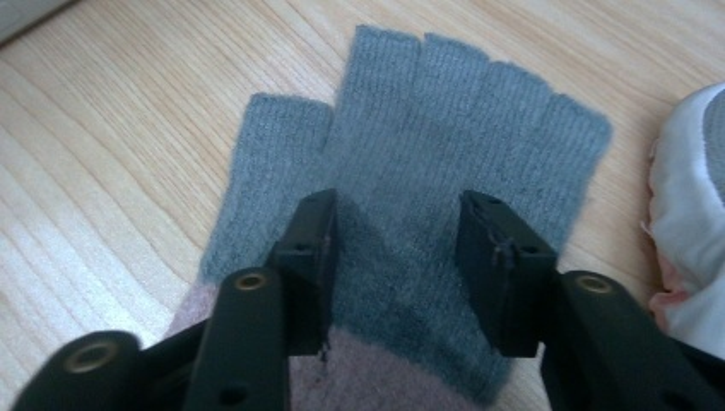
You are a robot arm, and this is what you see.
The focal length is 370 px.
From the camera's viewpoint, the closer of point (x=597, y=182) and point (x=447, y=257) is point (x=447, y=257).
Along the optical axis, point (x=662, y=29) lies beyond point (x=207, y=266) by 4 centimetres.
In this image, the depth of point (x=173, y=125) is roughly 13 centimetres.
